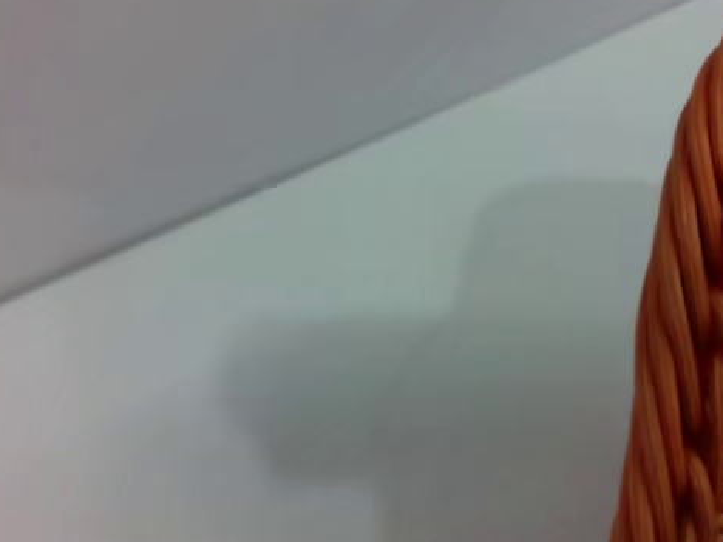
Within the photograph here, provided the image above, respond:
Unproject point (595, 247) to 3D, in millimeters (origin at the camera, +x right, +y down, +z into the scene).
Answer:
(79, -8, 319)

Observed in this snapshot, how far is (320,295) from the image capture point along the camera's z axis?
12.66 inches

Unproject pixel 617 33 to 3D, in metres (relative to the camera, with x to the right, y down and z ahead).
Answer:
(0.097, -0.090, 0.359)

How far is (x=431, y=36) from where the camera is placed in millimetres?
309

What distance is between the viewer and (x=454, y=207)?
332mm

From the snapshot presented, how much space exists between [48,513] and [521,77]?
22.4 cm

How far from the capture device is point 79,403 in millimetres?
313

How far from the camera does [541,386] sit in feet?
0.979

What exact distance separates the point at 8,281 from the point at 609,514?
210mm

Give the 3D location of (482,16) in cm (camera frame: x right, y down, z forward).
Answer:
(4.0, -8.5, 31.2)

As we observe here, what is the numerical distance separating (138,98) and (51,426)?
0.114 m

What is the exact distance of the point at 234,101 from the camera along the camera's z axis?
292 mm

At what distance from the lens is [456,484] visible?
0.942 feet

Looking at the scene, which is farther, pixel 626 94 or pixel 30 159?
pixel 626 94

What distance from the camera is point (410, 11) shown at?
0.294 metres

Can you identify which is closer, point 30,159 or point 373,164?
point 30,159

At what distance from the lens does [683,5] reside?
36.2 cm

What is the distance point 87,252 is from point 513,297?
0.147 m

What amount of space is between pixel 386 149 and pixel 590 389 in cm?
11.5

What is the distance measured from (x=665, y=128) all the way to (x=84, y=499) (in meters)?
0.234
